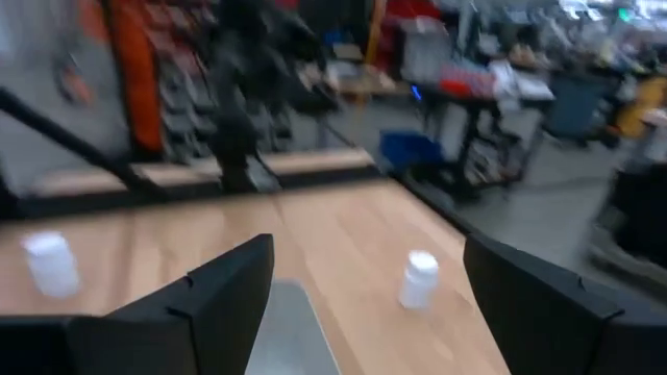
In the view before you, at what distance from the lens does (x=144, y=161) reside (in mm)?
2369

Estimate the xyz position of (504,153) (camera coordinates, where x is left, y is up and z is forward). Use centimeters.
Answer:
(-125.3, 25.8, 247.3)

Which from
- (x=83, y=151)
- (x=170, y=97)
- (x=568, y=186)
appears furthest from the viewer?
(x=568, y=186)

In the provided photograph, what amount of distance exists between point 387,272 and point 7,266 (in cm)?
52.0

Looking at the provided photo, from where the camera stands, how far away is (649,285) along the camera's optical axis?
186.7 cm

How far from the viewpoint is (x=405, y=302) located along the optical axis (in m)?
0.445

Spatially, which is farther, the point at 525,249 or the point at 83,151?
the point at 525,249

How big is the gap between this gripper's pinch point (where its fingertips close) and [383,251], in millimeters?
455

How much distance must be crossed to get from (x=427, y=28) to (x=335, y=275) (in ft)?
7.989

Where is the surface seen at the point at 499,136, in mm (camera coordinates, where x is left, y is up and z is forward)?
(-1212, 380, 2470)

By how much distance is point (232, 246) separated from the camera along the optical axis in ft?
1.730

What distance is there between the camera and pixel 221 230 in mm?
561

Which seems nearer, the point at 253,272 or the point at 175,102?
the point at 253,272

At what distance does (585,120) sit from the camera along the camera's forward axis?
2768mm

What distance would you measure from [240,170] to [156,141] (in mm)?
2076

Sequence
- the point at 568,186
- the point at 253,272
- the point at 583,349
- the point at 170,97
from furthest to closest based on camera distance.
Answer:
the point at 568,186, the point at 170,97, the point at 253,272, the point at 583,349

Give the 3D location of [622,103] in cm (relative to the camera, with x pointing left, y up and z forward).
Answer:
(-279.1, 82.4, 323.4)

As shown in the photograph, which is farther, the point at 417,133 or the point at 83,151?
the point at 417,133

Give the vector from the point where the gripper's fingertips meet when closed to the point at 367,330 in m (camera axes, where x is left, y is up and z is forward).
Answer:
(-0.029, -0.155, 0.300)

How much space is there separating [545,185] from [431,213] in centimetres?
286.4

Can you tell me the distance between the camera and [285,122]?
7.881 feet

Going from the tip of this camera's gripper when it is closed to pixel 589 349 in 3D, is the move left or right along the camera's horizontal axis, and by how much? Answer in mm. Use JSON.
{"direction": "right", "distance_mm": 35}

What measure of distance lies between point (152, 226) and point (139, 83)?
2.073m

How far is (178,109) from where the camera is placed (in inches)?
83.14

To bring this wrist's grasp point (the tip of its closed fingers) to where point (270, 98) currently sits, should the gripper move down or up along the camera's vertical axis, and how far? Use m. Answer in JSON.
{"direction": "up", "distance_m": 0.123}

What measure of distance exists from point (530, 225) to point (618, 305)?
2.647 metres

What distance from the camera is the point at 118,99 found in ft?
7.259
